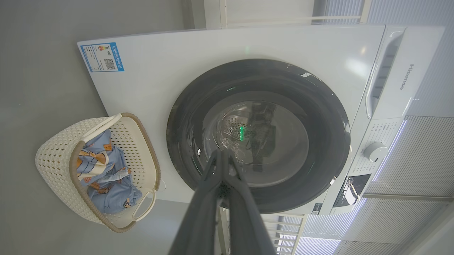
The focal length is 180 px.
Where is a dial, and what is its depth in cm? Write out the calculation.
Location: (375, 151)
Opposite edges: (369, 159), (382, 143)
Apparent span = sqrt((382 - 369)**2 + (159 - 143)**2) = 21 px
Physical span ~ 5.1 cm
Distance from the camera = focal length * physical span / apparent span = 180 * 5.1 / 21 = 43.7 cm
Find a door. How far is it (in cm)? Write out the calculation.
Location: (184, 134)
Opposite edges: (174, 104), (345, 161)
Apparent span = sqrt((345 - 174)**2 + (161 - 104)**2) = 180 px
Physical span ~ 43.0 cm
Distance from the camera = focal length * physical span / apparent span = 180 * 43.0 / 180 = 43.0 cm
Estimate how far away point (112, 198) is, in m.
0.452
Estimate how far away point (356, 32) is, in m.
0.311
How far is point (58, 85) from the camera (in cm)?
38.3
